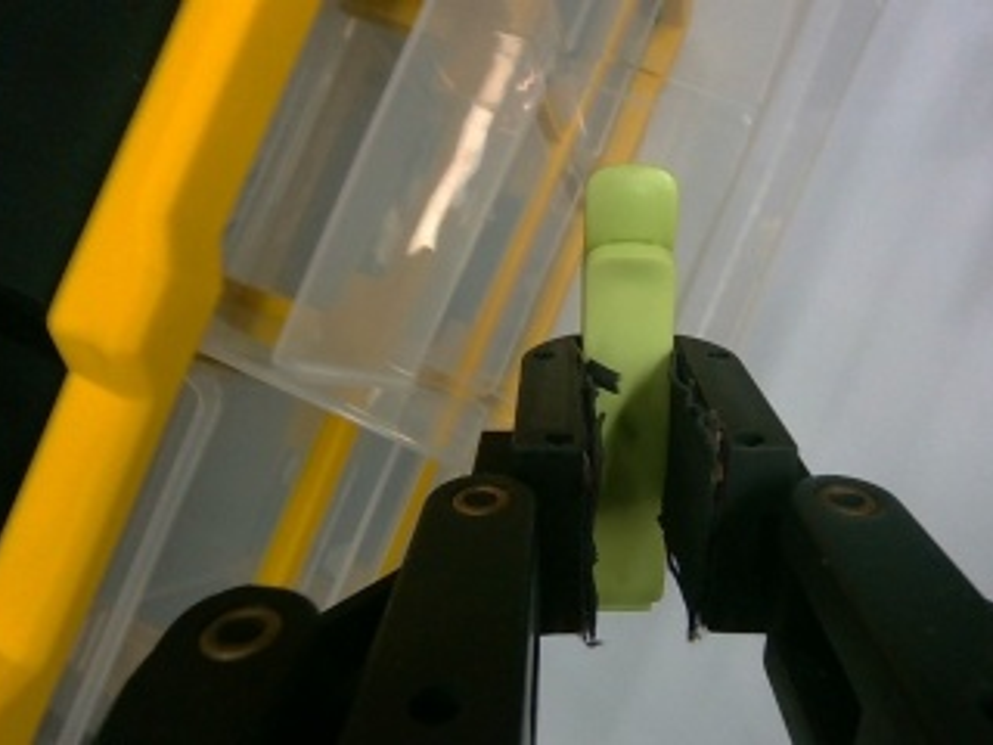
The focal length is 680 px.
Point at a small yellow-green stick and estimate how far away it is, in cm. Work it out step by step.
Location: (628, 308)
Edge pixels: (615, 610), (634, 166)
Apparent span = √((634 - 615)² + (610 - 166)²) = 444 px
Real span ≈ 5.9 cm
Depth = focal length · real span / apparent span = 680 · 5.9 / 444 = 9.0 cm
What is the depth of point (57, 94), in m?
0.114
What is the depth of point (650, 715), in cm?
39.6
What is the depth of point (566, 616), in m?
0.079
